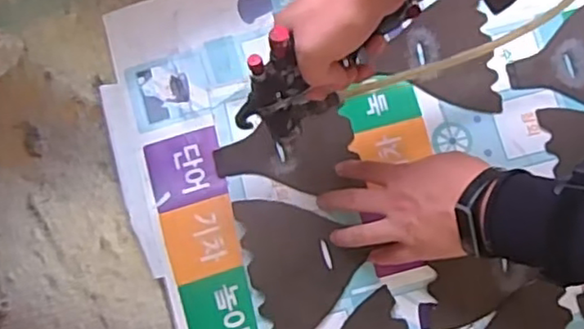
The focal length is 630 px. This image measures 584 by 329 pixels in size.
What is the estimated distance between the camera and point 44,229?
629 mm

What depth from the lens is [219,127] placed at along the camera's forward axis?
2.053 ft

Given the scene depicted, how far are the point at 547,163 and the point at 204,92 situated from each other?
34.3 centimetres

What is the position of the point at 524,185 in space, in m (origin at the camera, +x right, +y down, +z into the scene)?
(0.167, 0.015, 0.437)

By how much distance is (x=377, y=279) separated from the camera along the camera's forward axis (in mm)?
577

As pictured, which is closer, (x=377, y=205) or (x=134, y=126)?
(x=377, y=205)

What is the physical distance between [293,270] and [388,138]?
154mm

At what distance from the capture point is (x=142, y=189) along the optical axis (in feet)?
2.024

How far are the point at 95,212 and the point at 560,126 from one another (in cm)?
45.5

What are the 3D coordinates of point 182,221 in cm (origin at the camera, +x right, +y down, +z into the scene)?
(-9.8, 5.2, 60.3)

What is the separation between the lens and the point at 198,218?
60.3 cm

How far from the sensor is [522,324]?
556 mm

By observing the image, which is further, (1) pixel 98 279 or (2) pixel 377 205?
(1) pixel 98 279

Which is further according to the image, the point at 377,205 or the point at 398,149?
the point at 398,149

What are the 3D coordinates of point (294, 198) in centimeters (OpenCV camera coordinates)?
(0.5, 3.2, 60.4)

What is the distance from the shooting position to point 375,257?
0.578 meters

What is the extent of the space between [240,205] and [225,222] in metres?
0.029

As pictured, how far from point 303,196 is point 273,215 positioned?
0.036m

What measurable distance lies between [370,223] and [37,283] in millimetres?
315

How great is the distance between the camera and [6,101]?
0.660 metres

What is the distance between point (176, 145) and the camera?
0.628 metres
